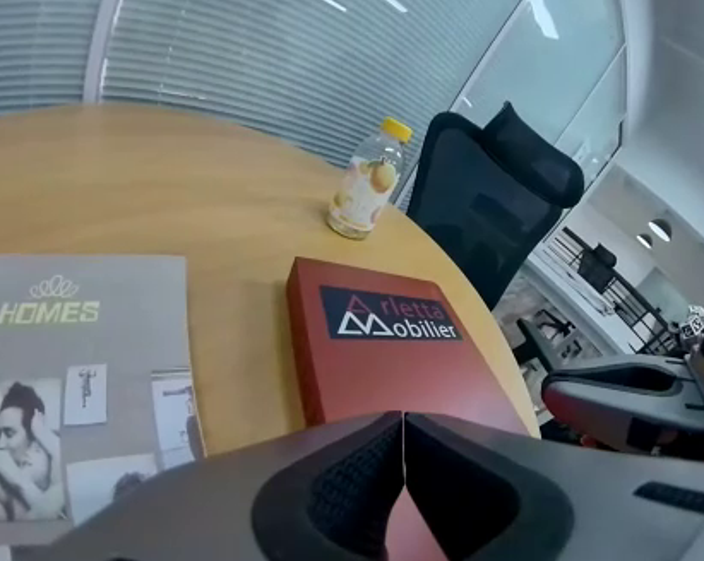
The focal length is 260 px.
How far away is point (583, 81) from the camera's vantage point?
974 mm

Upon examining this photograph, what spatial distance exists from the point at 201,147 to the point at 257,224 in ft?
0.81

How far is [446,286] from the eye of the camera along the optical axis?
37.9cm

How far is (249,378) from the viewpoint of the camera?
6.46 inches

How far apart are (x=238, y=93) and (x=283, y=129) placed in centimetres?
16.1

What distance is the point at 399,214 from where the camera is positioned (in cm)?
55.4

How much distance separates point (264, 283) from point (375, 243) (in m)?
0.20

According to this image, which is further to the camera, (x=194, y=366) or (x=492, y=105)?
(x=492, y=105)

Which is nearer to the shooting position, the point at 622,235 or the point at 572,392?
the point at 572,392

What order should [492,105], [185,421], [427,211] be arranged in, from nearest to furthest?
[185,421], [427,211], [492,105]

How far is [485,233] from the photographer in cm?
67.0

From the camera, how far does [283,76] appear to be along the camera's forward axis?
593mm

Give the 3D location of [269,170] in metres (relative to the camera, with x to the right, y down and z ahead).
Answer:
(-0.147, -0.192, 0.439)

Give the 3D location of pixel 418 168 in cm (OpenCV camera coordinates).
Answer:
(16.8, -29.9, 63.8)

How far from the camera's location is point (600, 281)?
195.3 cm

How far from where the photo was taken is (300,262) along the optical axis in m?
0.22

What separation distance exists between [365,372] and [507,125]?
0.64 m
